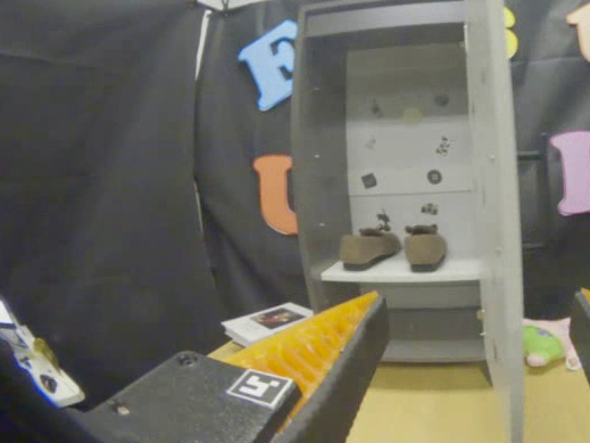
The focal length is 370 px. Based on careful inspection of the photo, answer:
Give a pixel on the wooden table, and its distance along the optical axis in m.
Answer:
[446,421], 0.625 m

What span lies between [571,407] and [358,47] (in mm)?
1100

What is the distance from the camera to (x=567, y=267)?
981 mm

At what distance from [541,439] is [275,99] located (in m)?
1.374

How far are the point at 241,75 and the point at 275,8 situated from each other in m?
0.347

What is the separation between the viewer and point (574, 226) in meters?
0.946

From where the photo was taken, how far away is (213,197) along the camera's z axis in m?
1.422

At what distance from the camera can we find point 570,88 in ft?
2.880

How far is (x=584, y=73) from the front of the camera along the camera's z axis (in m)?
0.845

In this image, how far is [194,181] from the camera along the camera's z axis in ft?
4.754

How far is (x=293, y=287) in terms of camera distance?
52.06 inches

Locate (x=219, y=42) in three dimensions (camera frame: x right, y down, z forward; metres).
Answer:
(-0.397, -0.792, 1.403)

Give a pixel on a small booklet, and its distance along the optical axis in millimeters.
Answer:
(267,320), 1052 millimeters

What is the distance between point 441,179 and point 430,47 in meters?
0.423

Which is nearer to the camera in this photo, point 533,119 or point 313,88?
point 313,88

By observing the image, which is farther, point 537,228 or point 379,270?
point 537,228

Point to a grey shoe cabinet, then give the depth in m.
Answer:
(325, 125), 0.860 m

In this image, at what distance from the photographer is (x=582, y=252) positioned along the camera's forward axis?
949 mm

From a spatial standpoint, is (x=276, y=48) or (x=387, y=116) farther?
(x=276, y=48)

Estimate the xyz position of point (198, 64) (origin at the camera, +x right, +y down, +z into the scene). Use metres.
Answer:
(-0.472, -0.682, 1.416)
